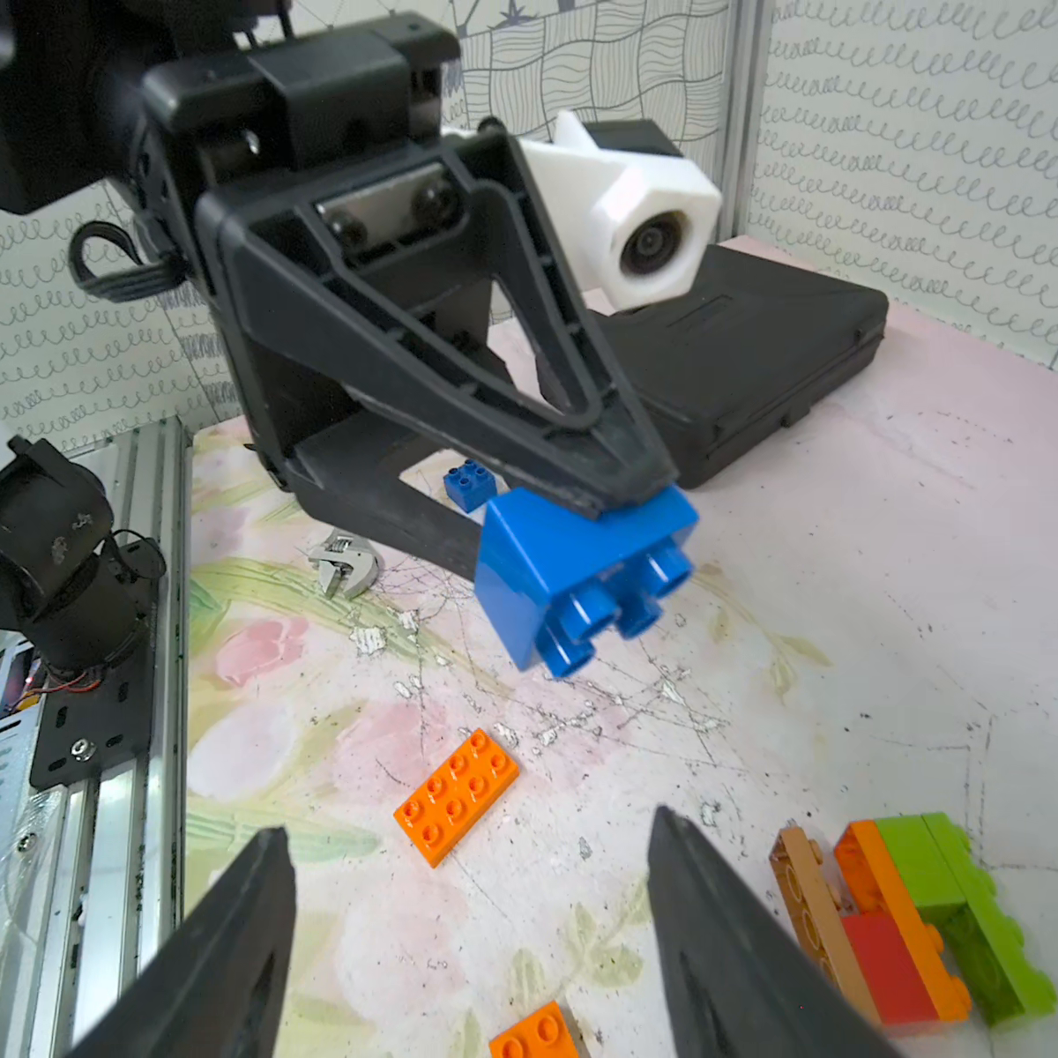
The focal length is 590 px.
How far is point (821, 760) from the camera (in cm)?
30.4
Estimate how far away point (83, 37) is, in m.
0.162
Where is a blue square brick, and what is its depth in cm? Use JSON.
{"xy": [584, 577], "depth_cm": 9.9}
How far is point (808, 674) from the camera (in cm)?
33.7
